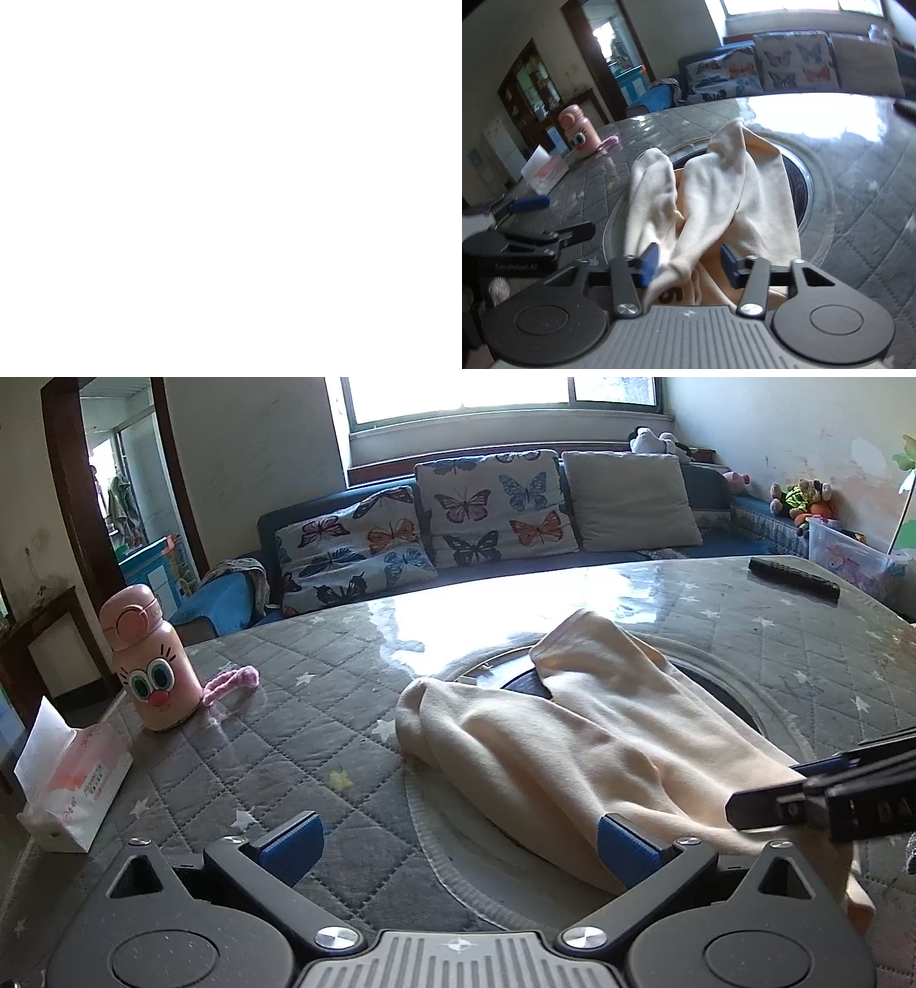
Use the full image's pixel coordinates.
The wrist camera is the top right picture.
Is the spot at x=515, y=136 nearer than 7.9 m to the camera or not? yes
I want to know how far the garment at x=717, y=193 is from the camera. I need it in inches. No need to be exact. approximately 9 in
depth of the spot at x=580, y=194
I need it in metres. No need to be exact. approximately 0.43 m
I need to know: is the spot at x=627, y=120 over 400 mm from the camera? yes
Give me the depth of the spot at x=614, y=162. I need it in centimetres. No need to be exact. approximately 48 cm
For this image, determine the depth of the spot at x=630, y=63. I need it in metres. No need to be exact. approximately 3.48 m
